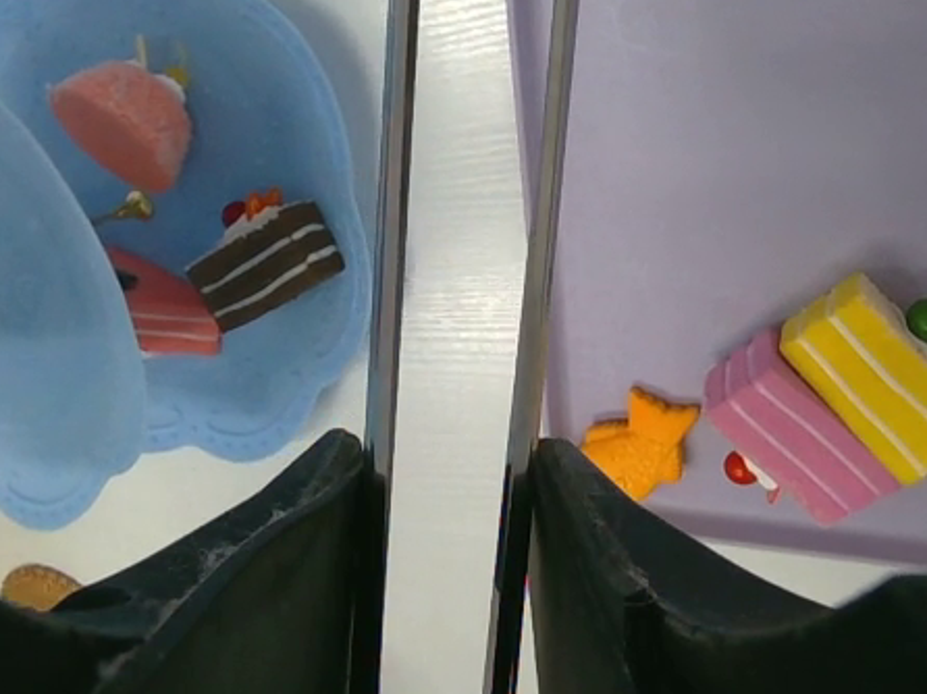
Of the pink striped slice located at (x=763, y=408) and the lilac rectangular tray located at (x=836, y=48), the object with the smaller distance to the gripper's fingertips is the pink striped slice.
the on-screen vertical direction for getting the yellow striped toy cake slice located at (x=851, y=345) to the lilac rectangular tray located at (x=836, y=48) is up
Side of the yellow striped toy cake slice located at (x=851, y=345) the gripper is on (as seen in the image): left
